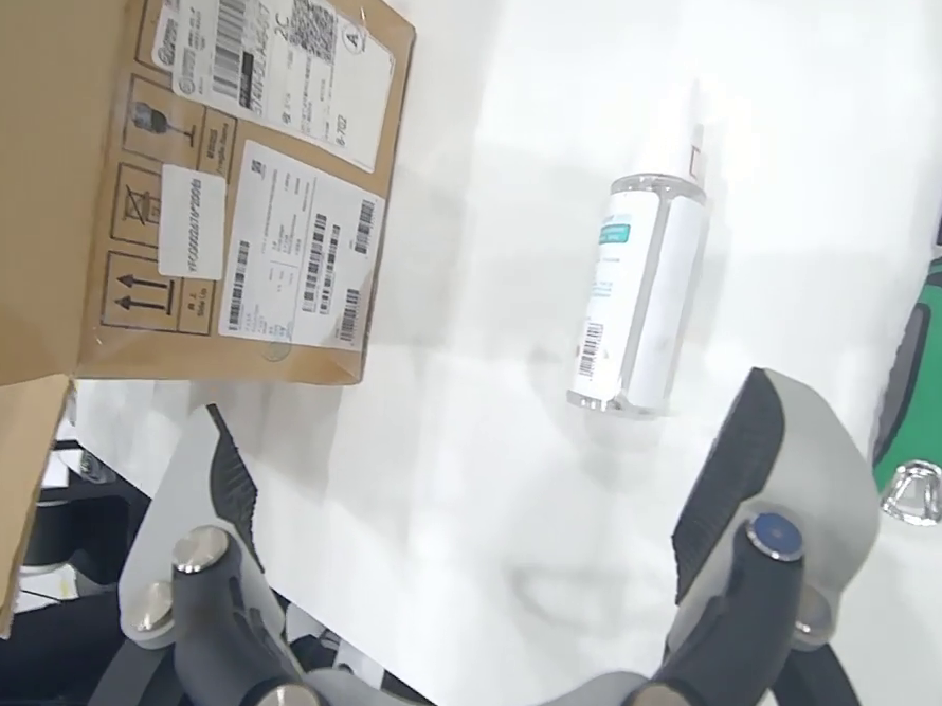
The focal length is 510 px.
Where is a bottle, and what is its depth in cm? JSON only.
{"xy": [653, 227], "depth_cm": 19.9}
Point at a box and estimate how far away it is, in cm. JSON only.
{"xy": [168, 261], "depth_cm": 24.2}
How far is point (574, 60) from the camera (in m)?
0.26
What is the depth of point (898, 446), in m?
0.16
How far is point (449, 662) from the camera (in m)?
0.29
